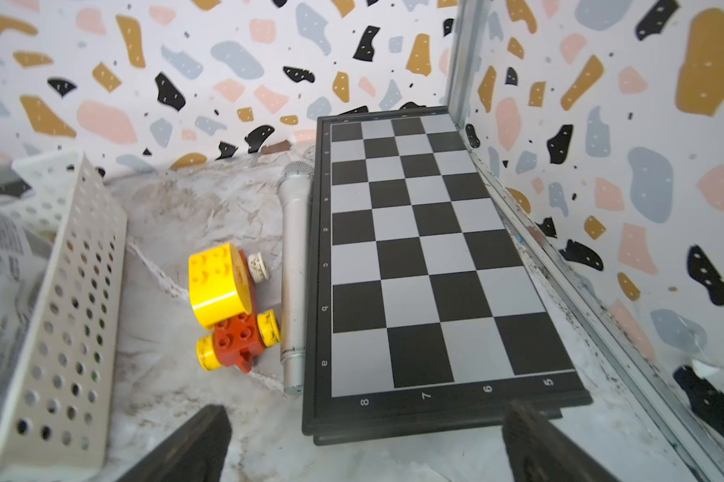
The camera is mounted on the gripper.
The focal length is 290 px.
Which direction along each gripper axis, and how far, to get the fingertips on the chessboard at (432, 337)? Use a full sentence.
In the end effector's own frame, reaching the chessboard at (432, 337) takes a move of 45 millimeters to the right, 56 millimeters down and 99 millimeters forward.
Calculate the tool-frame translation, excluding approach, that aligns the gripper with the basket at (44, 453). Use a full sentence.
To center the basket at (44, 453) on the tool axis, the gripper moves 184 millimeters to the left and 81 millimeters down.
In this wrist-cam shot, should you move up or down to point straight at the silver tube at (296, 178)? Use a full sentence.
The gripper, to aim squarely at the silver tube, must move in the image up.
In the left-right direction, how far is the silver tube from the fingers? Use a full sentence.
With respect to the gripper tips, the lateral displacement of the silver tube is 79 millimeters to the left.
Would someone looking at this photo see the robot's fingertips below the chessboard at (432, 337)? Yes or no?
Yes.
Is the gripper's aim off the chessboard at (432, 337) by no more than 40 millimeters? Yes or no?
No.
